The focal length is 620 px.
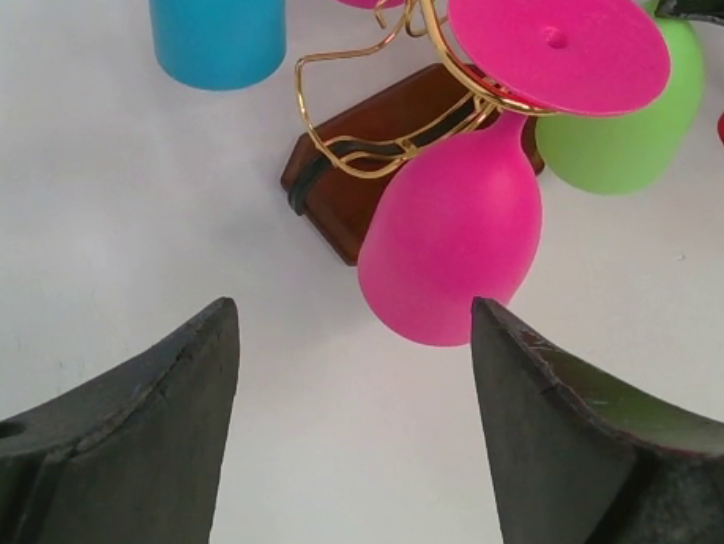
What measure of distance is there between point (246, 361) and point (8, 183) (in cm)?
23.6

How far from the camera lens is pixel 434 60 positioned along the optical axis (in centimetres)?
54.7

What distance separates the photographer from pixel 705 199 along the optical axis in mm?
504

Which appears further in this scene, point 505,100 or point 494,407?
point 505,100

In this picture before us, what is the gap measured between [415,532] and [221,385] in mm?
288

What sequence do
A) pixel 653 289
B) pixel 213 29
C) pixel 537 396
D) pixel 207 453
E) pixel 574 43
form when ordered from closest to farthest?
pixel 537 396 < pixel 207 453 < pixel 574 43 < pixel 213 29 < pixel 653 289

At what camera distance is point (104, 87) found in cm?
51.1

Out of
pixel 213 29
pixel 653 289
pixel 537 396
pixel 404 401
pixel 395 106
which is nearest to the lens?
pixel 537 396

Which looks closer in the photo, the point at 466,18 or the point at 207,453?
the point at 207,453

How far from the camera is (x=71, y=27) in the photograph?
0.540m

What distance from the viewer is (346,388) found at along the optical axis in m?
0.414

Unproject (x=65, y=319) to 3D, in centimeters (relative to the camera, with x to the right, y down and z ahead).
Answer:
(-20.3, 3.2, 42.1)

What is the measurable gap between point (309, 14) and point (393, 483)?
1.375 ft

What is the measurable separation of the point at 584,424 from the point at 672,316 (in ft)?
1.410

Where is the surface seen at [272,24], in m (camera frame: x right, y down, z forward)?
(-0.050, -0.138, 0.335)

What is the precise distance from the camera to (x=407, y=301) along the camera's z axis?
301mm

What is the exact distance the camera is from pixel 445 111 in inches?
19.82

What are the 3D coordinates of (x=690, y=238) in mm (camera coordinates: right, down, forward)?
(262, -26, 486)

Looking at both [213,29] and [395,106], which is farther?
[395,106]

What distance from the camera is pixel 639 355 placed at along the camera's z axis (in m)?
0.439

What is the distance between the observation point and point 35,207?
1.496ft

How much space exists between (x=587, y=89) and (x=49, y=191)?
1.372 ft

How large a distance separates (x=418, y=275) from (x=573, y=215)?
0.823ft
